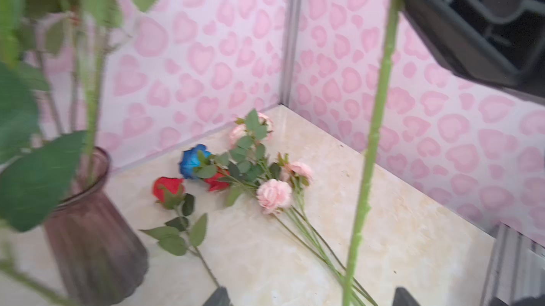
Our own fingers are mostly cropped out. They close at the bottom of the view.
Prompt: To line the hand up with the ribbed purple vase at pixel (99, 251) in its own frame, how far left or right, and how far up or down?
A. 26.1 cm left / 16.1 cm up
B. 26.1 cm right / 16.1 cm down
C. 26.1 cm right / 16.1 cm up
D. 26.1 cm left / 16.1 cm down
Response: D

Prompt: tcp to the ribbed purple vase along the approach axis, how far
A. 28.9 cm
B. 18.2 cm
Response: B

